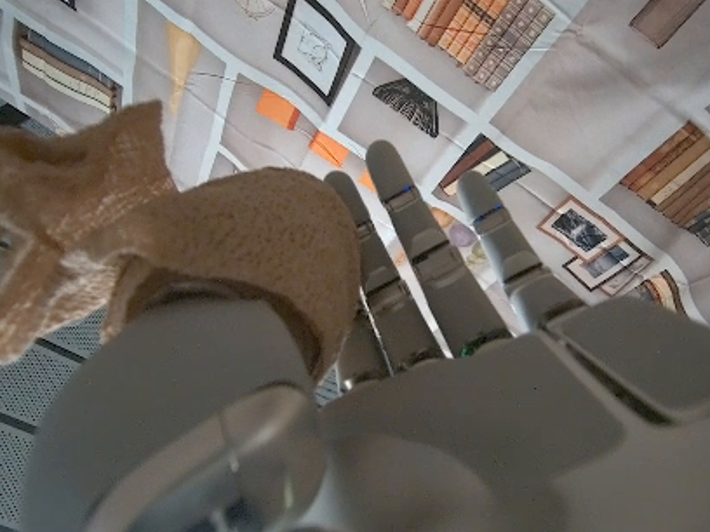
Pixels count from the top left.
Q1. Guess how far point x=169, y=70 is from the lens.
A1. About 62.0 cm

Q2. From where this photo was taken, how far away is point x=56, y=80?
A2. About 68.7 cm

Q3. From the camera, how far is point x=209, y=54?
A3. About 57.7 cm

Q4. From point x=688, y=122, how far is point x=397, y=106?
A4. About 38.8 cm

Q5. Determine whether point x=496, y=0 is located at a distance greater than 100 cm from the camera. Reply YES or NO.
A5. NO

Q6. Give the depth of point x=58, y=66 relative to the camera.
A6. About 67.0 cm

